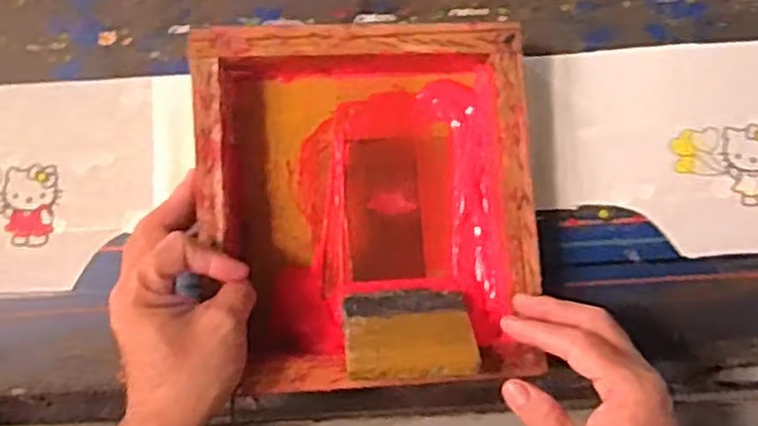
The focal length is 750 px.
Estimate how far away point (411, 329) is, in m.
0.509
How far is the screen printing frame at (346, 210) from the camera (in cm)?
53.9
